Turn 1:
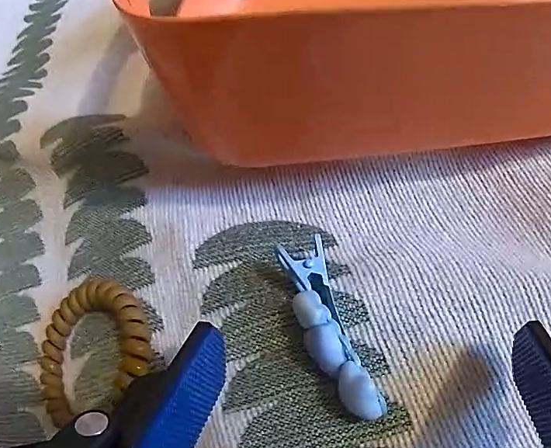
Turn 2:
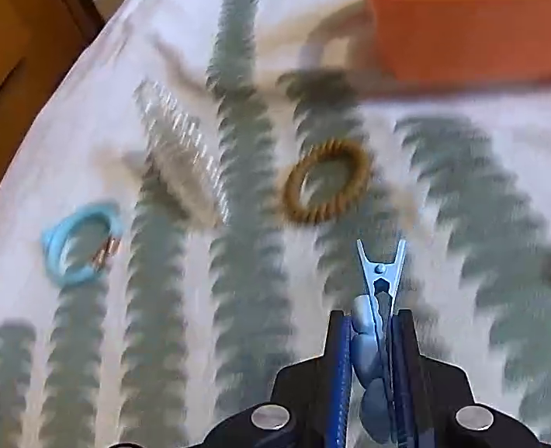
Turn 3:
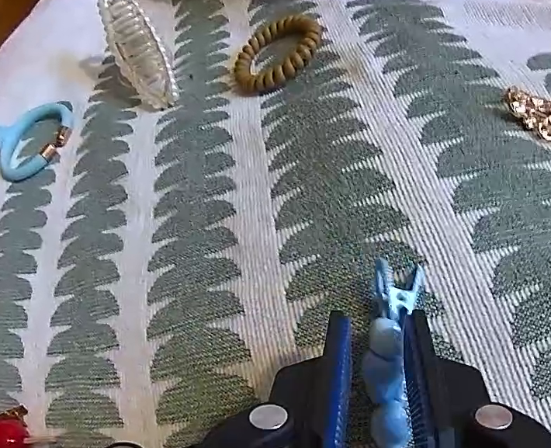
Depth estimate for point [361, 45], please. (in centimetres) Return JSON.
{"value_cm": 23.1}
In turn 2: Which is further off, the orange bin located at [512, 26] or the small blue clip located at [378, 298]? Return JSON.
{"value": "orange bin"}
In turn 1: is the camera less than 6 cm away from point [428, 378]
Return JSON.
{"value": false}
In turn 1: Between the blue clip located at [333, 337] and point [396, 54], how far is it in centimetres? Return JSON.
{"value_cm": 7.2}
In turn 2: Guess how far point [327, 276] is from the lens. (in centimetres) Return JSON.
{"value_cm": 23.5}
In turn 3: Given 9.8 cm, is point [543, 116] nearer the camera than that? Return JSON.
{"value": false}
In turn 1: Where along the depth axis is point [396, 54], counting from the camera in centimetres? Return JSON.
{"value_cm": 10.9}
